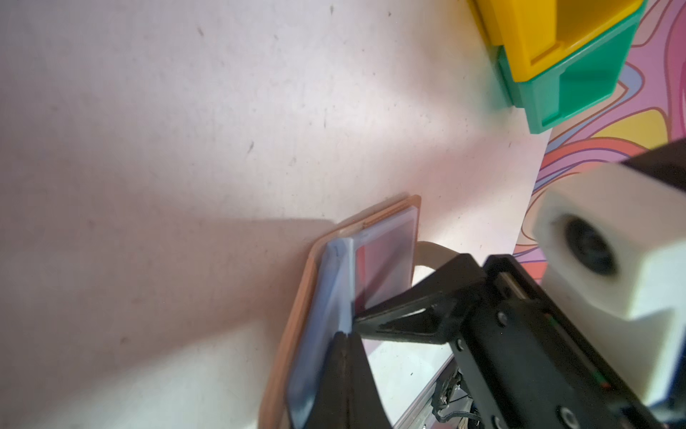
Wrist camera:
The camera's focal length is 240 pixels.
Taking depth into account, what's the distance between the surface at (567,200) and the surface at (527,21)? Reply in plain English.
The distance of the surface at (567,200) from the surface at (527,21) is about 128 mm.

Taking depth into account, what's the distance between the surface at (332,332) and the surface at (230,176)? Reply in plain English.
The distance of the surface at (332,332) from the surface at (230,176) is about 69 mm.

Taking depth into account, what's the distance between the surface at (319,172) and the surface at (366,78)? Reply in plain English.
The distance of the surface at (319,172) from the surface at (366,78) is about 44 mm.

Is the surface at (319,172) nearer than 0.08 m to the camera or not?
no

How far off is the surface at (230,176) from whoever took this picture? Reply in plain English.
In camera coordinates, the surface at (230,176) has a depth of 78 mm.

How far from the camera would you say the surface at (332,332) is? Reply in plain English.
Seen from the camera, the surface at (332,332) lies at a depth of 99 mm.

